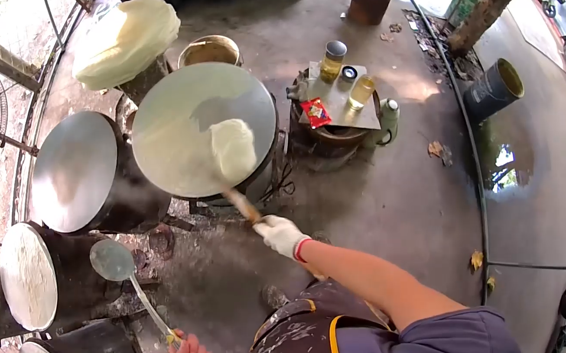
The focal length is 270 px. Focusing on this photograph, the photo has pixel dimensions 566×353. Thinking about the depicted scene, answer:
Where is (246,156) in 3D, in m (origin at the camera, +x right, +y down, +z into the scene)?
(-0.088, -0.049, 0.638)

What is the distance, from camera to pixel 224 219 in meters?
1.42

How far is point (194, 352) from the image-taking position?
343 mm

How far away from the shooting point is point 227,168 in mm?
619

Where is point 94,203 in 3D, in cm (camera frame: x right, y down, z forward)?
(-50.9, 7.2, 59.1)

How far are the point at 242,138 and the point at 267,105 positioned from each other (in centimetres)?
11.6

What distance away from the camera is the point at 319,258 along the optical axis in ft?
1.61

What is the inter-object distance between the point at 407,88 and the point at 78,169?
196.6 cm

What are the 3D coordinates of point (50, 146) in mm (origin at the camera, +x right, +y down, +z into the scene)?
(-739, -107, 607)

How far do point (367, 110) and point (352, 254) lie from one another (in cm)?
78.3

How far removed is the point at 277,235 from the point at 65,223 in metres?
0.62

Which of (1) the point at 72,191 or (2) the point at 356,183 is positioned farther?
(2) the point at 356,183

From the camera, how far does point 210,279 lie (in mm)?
1335

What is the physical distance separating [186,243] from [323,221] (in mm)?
768

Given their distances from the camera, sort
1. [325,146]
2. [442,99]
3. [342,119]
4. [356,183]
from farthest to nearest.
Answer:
[442,99], [356,183], [325,146], [342,119]

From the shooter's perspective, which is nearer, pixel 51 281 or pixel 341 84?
pixel 51 281

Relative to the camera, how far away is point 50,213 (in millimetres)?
579

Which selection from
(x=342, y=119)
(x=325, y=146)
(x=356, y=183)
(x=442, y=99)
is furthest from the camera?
(x=442, y=99)

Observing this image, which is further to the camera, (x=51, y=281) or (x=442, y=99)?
(x=442, y=99)

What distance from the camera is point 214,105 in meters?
0.67

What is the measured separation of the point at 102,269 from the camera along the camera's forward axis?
16.96 inches

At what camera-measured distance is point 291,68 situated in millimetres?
1680

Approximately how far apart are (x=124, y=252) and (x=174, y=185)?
0.22 meters
